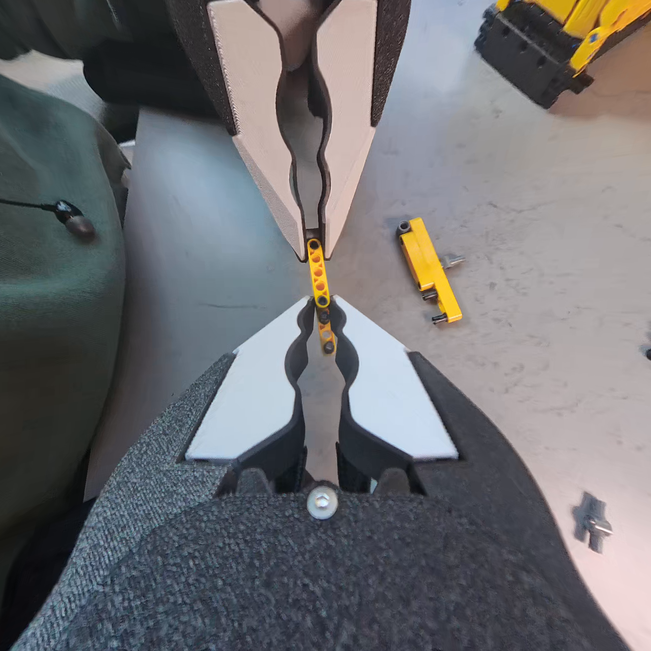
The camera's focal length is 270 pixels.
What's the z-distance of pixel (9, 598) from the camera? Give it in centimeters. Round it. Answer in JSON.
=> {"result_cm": 14}
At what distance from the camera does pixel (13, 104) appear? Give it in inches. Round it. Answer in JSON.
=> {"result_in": 7}
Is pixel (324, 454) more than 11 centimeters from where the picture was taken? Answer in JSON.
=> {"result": true}
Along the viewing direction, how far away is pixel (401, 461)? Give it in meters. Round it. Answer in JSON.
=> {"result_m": 0.06}
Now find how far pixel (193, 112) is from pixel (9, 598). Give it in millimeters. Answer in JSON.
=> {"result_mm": 326}
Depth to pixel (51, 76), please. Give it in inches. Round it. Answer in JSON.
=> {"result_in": 10}
